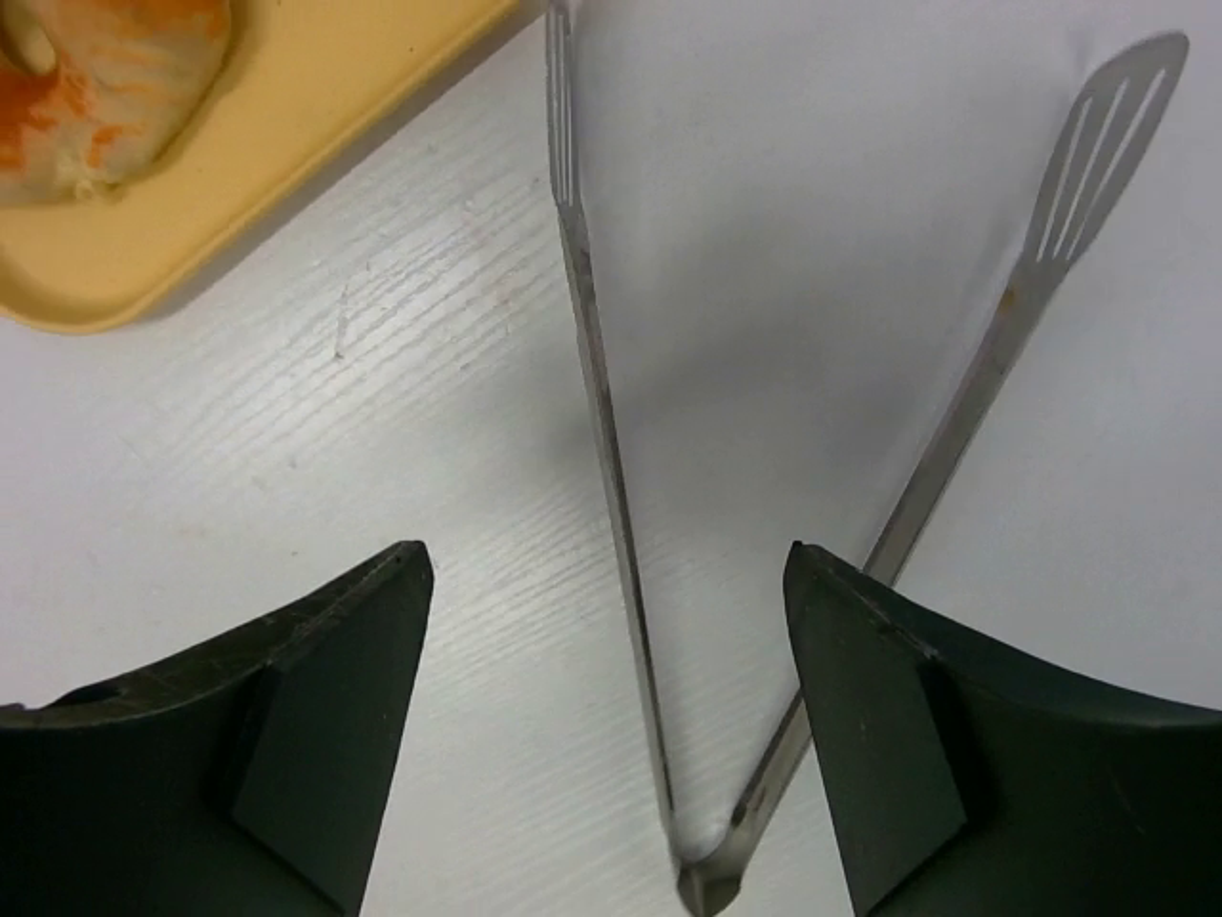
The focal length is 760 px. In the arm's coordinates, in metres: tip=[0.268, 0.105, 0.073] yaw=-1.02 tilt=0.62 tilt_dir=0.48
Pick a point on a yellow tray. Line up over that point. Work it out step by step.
Yellow tray: at (316, 67)
Where the gripper would land: (595, 465)
Gap right in the picture ≈ -0.073 m
Gap up in the picture ≈ 0.109 m
Picture right, in the arm's axes = (cos(yaw), sin(yaw)) = (cos(-1.02), sin(-1.02)) = (0.523, -0.852)
Picture up, in the arm's axes = (-sin(yaw), cos(yaw)) = (0.852, 0.523)
Move = gap right * picture right + gap up * picture up = -0.073 * (0.523, -0.852) + 0.109 * (0.852, 0.523) = (0.055, 0.119) m
Goal = tip + move = (0.268, 0.105) + (0.055, 0.119) = (0.323, 0.224) m
Distance to move = sqrt(0.055^2 + 0.119^2) = 0.131 m
Lined up before the move (within 0.02 m)? 0.131 >= 0.02, so no
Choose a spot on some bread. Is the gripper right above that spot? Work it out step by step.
Bread: at (86, 123)
Where the gripper would land: (595, 465)
Gap right in the picture ≈ -0.126 m
Gap up in the picture ≈ 0.093 m
Picture right, in the arm's axes = (cos(yaw), sin(yaw)) = (cos(-1.02), sin(-1.02)) = (0.523, -0.852)
Picture up, in the arm's axes = (-sin(yaw), cos(yaw)) = (0.852, 0.523)
Move = gap right * picture right + gap up * picture up = -0.126 * (0.523, -0.852) + 0.093 * (0.852, 0.523) = (0.013, 0.156) m
Goal = tip + move = (0.268, 0.105) + (0.013, 0.156) = (0.281, 0.261) m
Distance to move = sqrt(0.013^2 + 0.156^2) = 0.157 m
Lined up (within 0.02 m)? 0.157 >= 0.02, so no
